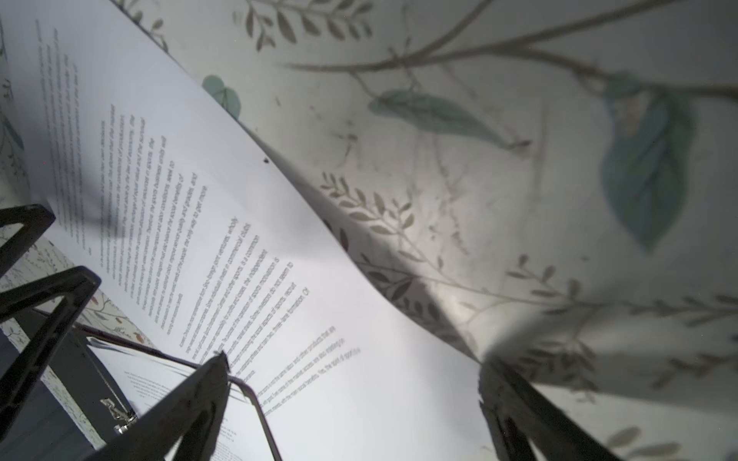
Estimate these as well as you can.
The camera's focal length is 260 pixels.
Q1. Depth to the spot at <202, 187>, please.
A1. The camera is 11.9cm from the spot at <202, 187>.

Q2. Of the spot at <172, 412> and the spot at <383, 273>, is the latter farther from the camera? Yes or no?
A2. yes

Q3. From this vantage point, how far off is the spot at <260, 352>?
A3. 15.2cm, roughly.

Q4. how far the spot at <260, 352> from the spot at <608, 425>
A4. Estimated: 15.5cm.

Q5. What depth would a depth sensor at the camera report for the spot at <644, 380>?
A5. The spot at <644, 380> sits about 7.5cm away.

Q6. Compute the depth of the spot at <212, 16> in camera coordinates.
A6. Roughly 8.6cm.

Q7. I'd like the distance from the camera to the spot at <608, 425>.
A7. 8.5cm, roughly.

